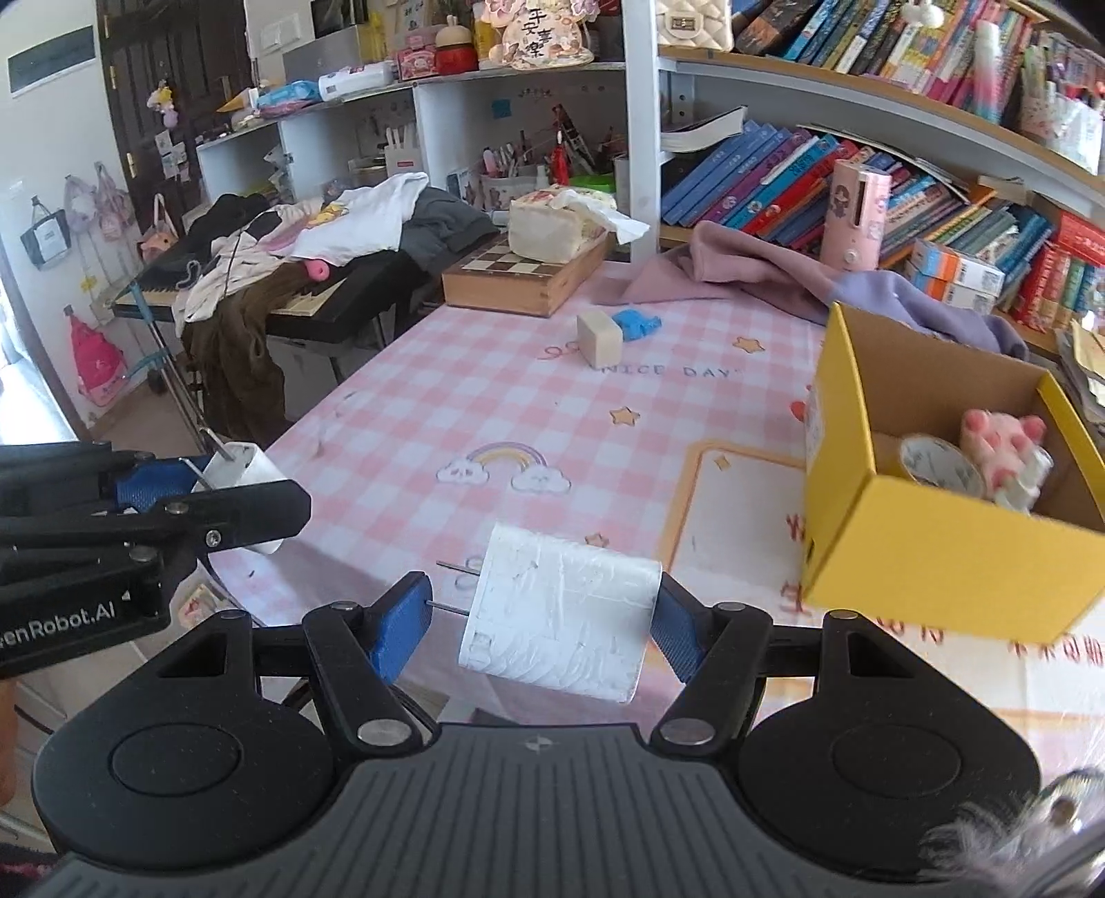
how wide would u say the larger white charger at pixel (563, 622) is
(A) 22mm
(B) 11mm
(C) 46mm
(C) 46mm
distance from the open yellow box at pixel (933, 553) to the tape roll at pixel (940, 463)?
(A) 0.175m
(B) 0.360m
(A) 0.175m
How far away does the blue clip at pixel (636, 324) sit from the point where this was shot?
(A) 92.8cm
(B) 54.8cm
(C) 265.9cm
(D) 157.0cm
(B) 54.8cm
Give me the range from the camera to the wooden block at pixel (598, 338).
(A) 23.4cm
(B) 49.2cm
(B) 49.2cm
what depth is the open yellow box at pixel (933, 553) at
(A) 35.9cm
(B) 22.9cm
(B) 22.9cm
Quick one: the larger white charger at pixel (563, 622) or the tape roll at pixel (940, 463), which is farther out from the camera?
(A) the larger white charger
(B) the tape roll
(B) the tape roll
